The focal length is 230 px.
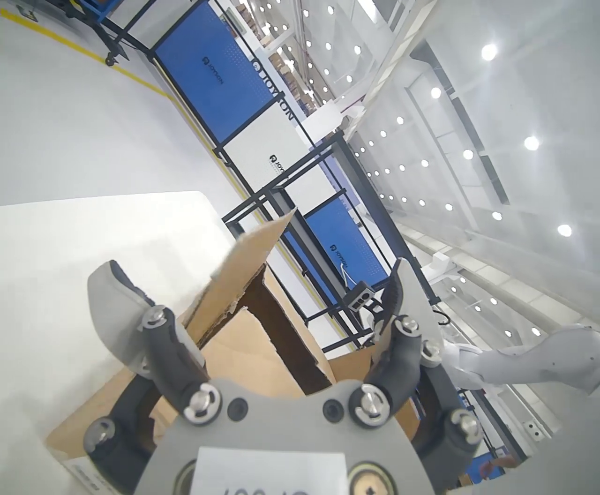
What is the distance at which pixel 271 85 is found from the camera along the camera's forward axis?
2.648 meters

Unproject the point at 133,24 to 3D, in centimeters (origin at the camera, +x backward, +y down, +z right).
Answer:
(-207.2, -234.8, -157.8)

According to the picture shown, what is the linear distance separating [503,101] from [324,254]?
445.4 cm

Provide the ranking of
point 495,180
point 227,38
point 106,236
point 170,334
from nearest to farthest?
point 170,334, point 106,236, point 227,38, point 495,180

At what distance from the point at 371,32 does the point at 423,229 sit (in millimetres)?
4561

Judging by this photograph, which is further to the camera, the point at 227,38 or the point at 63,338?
the point at 227,38

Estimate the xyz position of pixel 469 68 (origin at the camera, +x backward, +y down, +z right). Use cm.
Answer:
(-334.5, -299.7, 299.4)

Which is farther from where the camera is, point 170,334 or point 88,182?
point 88,182

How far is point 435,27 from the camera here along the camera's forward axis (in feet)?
11.126

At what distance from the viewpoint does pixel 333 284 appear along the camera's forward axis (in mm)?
985

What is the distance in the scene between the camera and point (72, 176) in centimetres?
105.7

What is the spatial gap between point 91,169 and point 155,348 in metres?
1.595

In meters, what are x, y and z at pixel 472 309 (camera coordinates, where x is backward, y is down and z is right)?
(-5.441, 1.447, 4.688)

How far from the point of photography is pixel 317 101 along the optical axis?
17.508ft

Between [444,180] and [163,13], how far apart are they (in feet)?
18.891

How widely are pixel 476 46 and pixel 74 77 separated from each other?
5083 millimetres

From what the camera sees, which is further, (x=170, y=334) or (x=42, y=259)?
(x=42, y=259)

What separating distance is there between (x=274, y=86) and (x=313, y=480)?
10.777 ft

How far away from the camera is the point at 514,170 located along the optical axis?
364.4 centimetres

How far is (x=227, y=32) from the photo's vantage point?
2.542m

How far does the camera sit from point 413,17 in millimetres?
3147

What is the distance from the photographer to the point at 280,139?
2.770 m

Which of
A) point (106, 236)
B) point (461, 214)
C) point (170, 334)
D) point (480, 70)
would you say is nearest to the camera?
point (170, 334)
